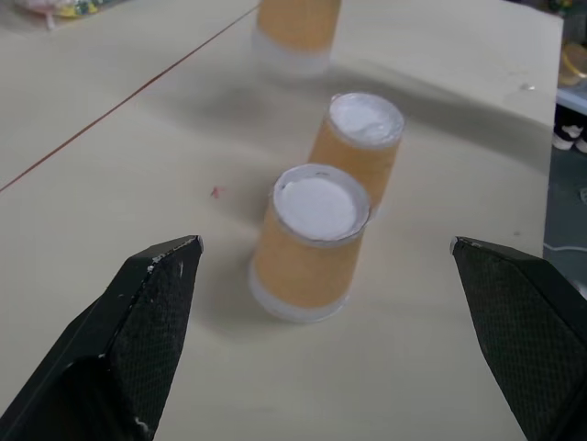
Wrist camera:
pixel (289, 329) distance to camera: 240 mm.
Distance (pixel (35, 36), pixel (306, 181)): 384 mm.
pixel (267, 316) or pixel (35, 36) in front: Pixel (267, 316).
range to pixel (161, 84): 364 mm.
